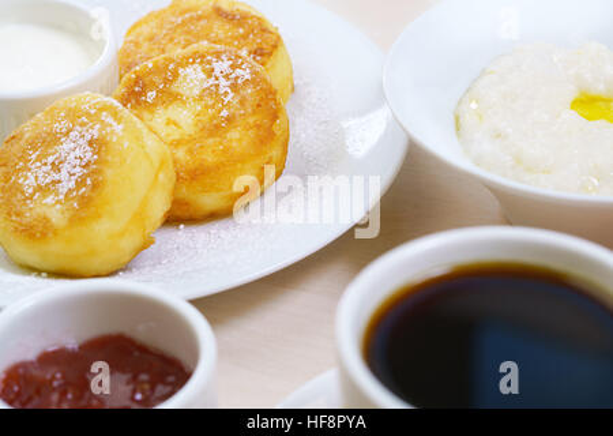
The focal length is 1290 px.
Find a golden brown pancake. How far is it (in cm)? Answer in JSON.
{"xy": [210, 123], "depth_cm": 47.5}
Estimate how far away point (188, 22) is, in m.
0.544
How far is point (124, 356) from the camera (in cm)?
36.8
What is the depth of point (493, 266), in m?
0.353
